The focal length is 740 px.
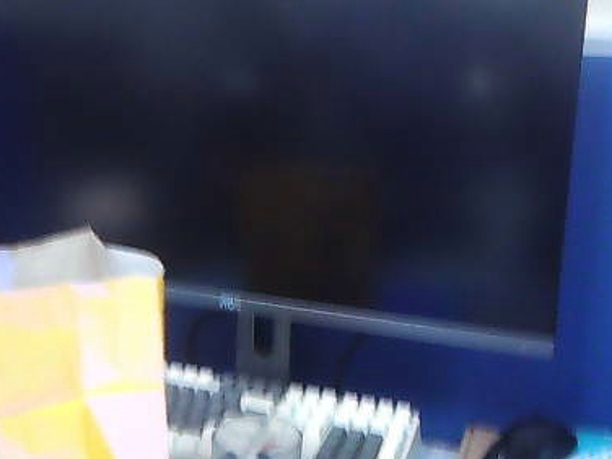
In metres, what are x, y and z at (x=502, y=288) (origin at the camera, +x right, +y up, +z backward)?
(0.175, -0.053, -0.665)

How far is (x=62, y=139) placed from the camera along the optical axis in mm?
774

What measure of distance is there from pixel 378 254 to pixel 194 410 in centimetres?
27.1

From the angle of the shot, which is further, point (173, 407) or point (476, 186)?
point (173, 407)

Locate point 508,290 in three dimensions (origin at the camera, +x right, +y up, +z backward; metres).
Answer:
(0.181, -0.054, -0.664)

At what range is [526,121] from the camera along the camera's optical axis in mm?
634

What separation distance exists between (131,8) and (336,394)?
18.82 inches

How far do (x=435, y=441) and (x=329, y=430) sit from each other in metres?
0.145

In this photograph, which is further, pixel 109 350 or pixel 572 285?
pixel 572 285

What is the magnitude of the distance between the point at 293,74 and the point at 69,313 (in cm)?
35.0

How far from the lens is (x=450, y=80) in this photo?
0.646 metres

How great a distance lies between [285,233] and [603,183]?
0.324 m

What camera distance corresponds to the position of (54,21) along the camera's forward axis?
0.754 metres

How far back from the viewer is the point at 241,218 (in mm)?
729

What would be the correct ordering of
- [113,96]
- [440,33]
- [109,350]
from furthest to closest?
[113,96] → [440,33] → [109,350]

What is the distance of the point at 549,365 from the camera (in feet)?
2.584

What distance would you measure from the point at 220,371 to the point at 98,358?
1.674 feet

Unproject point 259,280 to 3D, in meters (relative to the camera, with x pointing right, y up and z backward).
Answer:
(-0.046, -0.050, -0.734)

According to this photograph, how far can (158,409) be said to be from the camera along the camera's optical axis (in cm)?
45.2

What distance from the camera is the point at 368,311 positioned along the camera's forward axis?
27.80 inches

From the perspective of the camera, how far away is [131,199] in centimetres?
76.2

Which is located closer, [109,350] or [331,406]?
[109,350]

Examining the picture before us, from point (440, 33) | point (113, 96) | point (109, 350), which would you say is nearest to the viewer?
point (109, 350)
